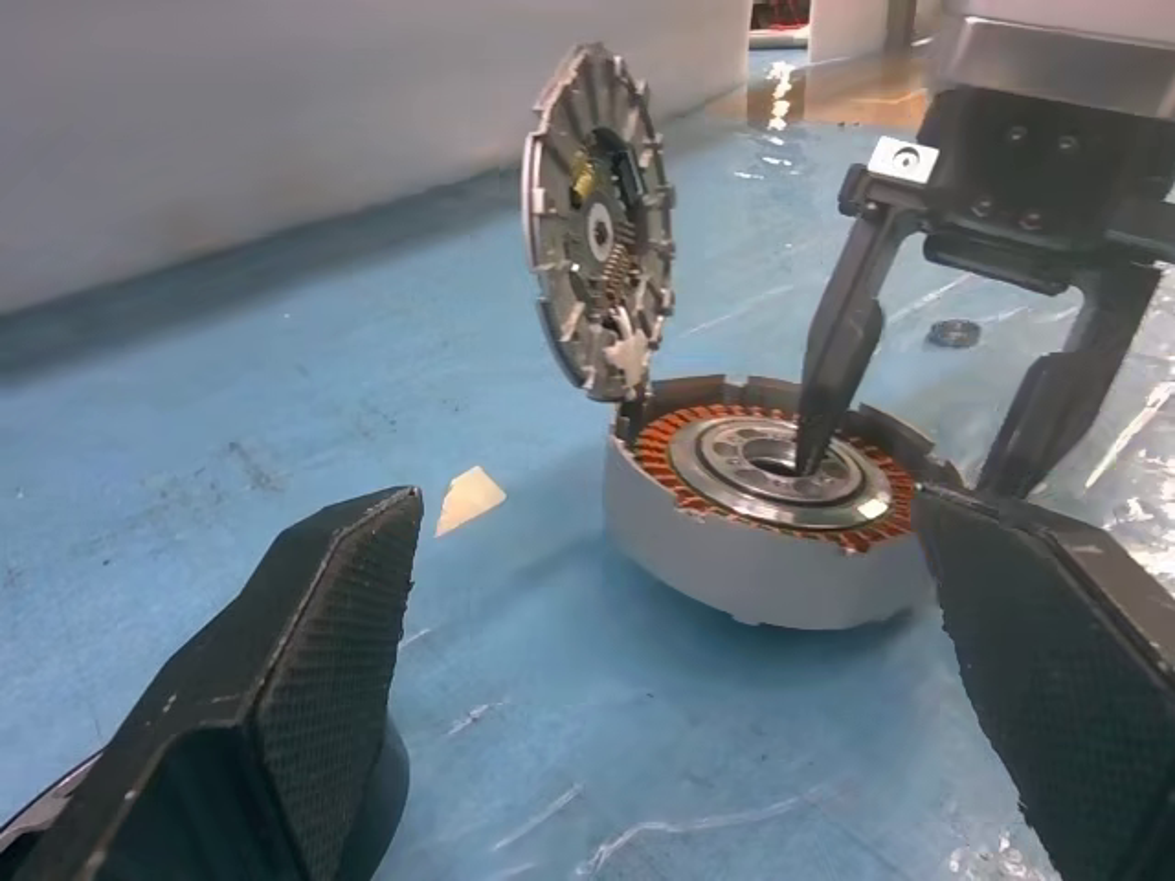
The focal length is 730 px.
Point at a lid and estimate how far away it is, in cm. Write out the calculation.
Pixel: (597, 193)
Edge pixels: (597, 44), (597, 399)
Span in the image = 399 - 44 = 355 px
Physical span ≈ 8.5 cm
Distance = focal length × physical span / span in the image = 730 × 8.5 / 355 = 17.5 cm
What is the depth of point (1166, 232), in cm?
14.5
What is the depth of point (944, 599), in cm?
9.4
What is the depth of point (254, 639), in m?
0.065
